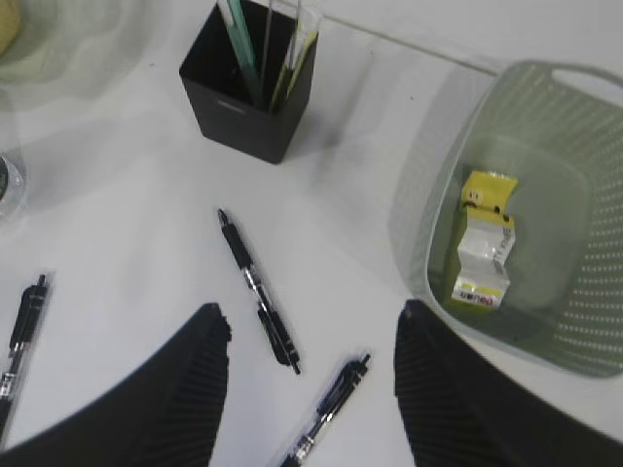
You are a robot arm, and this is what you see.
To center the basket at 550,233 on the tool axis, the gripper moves 0.21 meters to the right and 0.11 meters down.
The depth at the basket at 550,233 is 0.41 meters.
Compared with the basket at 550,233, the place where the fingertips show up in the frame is lower.
